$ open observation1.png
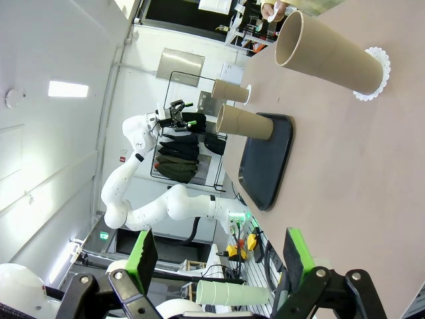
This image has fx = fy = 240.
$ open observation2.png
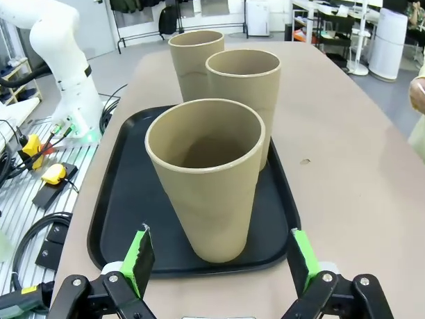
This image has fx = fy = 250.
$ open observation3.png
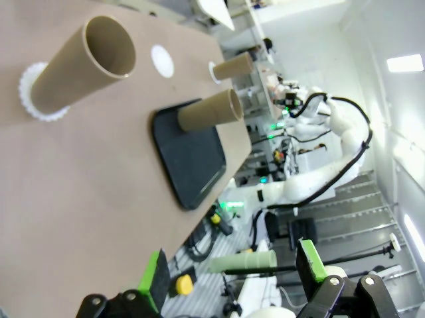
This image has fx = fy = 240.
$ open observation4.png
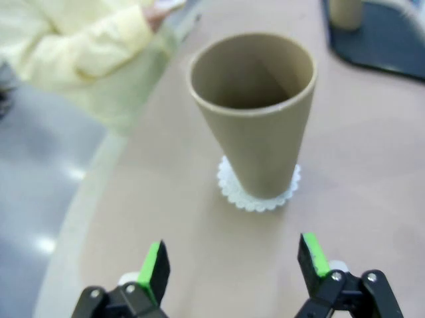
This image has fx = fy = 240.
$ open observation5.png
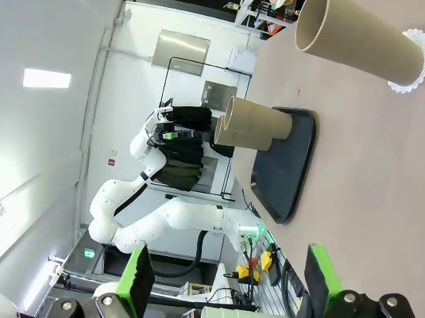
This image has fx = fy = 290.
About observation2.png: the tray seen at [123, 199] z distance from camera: 34 centimetres
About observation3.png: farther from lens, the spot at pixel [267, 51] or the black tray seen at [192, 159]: the spot at pixel [267, 51]
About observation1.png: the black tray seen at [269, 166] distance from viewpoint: 67 centimetres
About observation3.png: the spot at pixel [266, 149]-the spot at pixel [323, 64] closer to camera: the spot at pixel [266, 149]
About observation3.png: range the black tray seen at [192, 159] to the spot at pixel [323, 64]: 454 centimetres
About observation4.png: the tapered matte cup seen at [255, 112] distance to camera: 13 centimetres
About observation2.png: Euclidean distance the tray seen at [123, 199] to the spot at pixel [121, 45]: 406 centimetres
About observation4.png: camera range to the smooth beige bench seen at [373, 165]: 25 centimetres
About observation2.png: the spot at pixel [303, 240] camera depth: 11 centimetres
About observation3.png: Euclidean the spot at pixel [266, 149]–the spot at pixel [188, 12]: 232 centimetres
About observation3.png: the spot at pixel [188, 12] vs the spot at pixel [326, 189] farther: the spot at pixel [188, 12]
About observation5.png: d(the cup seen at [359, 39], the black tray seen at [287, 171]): 42 centimetres
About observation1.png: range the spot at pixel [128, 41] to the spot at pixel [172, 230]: 371 centimetres
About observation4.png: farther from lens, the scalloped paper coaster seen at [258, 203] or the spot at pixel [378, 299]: the scalloped paper coaster seen at [258, 203]
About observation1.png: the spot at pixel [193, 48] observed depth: 405 centimetres
